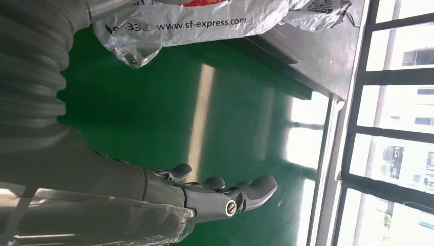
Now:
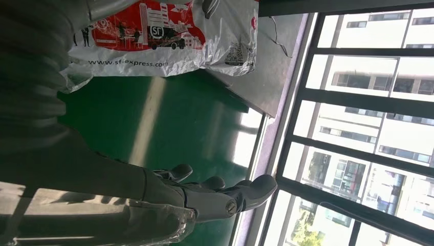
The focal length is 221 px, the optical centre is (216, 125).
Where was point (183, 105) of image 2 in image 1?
[246, 92]
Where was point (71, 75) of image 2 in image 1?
[140, 47]
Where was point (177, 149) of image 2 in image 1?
[243, 142]
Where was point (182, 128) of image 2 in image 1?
[247, 117]
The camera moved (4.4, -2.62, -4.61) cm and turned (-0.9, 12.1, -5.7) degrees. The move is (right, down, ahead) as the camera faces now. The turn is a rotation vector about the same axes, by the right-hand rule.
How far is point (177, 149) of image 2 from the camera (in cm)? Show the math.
Same point in image 1: (243, 142)
Lens distortion: small
Corrected for the turn = (243, 142) rotated by (0.9, -12.1, 5.7) degrees = (195, 139)
Disparity in x = 195 - 177 = 18 px
Pixels from centre = 195 - 216 = -21 px
Depth = (focal length * move right - pixels from centre * move ahead) / disparity = (221 * 4.4 - (-21) * (-4.61)) / 18 = (972.4 - 96.81) / 18 = 875.59 / 18 = 48.6 cm
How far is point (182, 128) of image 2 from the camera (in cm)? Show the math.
Same point in image 1: (247, 117)
Lens distortion: small
Corrected for the turn = (247, 117) rotated by (0.9, -12.1, 5.7) degrees = (201, 114)
Disparity in x = 201 - 182 = 19 px
Pixels from centre = 201 - 216 = -15 px
Depth = (focal length * move right - pixels from centre * move ahead) / disparity = (221 * 4.4 - (-15) * (-4.61)) / 19 = (972.4 - 69.15) / 19 = 903.25 / 19 = 47.5 cm
